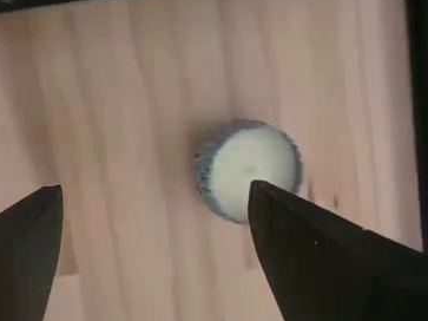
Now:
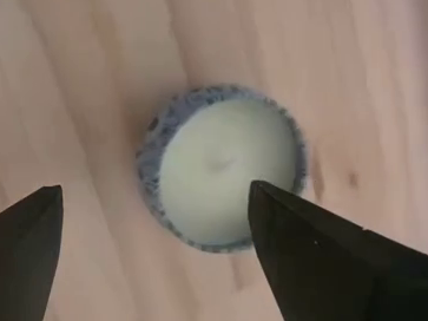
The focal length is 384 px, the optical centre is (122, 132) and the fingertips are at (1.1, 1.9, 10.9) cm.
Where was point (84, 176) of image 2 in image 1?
[158, 176]
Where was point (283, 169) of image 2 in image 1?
[287, 179]
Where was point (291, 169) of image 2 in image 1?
[292, 179]
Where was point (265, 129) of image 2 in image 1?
[278, 150]
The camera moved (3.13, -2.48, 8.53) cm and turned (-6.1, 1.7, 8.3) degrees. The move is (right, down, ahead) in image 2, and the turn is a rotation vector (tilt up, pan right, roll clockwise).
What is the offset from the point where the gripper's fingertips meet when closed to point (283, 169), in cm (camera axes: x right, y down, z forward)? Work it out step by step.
In image 1: (287, 179)
Lens distortion: small
With the camera's turn undone = (287, 179) rotated by (6.1, -1.7, -8.3) degrees = (275, 115)
Disparity in y = 115 - 169 = -54 px
Pixels from centre = 115 - 132 = -17 px
Depth = (focal length * move down - pixels from centre * move ahead) / disparity = (384 * (-2.48) - (-17) * 8.53) / (-54) = (-952.32 - (-145.01)) / (-54) = -807.31 / (-54) = 15.0 cm
Right of the camera = (x - centre x) * depth / focal length = (283 - 122) * 15.0 / 384 = 6.3 cm
Down from the camera = (y - centre y) * depth / focal length = (169 - 132) * 15.0 / 384 = 1.4 cm
From the fingertips = (right, down, depth) - fingertips = (6.3, 1.4, 15.0) - (1.1, 1.9, 10.9) = (5.2, -0.5, 4.1) cm
Would closing now pinch that exact spot? no
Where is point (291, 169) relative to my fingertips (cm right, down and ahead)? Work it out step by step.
In image 1: (292, 179)
Lens distortion: small
With the camera's turn undone = (292, 179) rotated by (6.1, -1.7, -8.3) degrees = (280, 114)
Disparity in y = 114 - 169 = -55 px
Pixels from centre = 114 - 132 = -18 px
Depth = (focal length * move down - pixels from centre * move ahead) / disparity = (384 * (-2.48) - (-18) * 8.53) / (-55) = (-952.32 - (-153.54)) / (-55) = -798.78 / (-55) = 14.5 cm
Right of the camera = (x - centre x) * depth / focal length = (291 - 122) * 14.5 / 384 = 6.4 cm
Down from the camera = (y - centre y) * depth / focal length = (169 - 132) * 14.5 / 384 = 1.4 cm
From the fingertips = (right, down, depth) - fingertips = (6.4, 1.4, 14.5) - (1.1, 1.9, 10.9) = (5.3, -0.5, 3.6) cm
Would closing now pinch that exact spot? no
